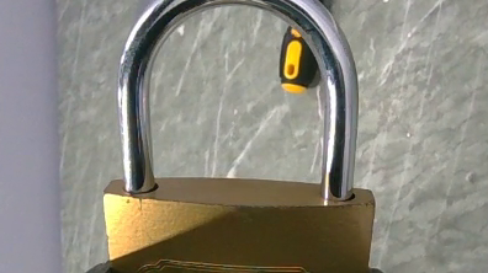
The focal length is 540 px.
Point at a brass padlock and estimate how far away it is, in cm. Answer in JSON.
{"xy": [240, 251], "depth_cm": 12.9}
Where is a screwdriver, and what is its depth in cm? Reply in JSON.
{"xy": [298, 69], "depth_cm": 40.7}
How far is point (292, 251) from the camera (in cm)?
12.9
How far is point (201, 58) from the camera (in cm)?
54.0
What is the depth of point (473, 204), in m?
0.330
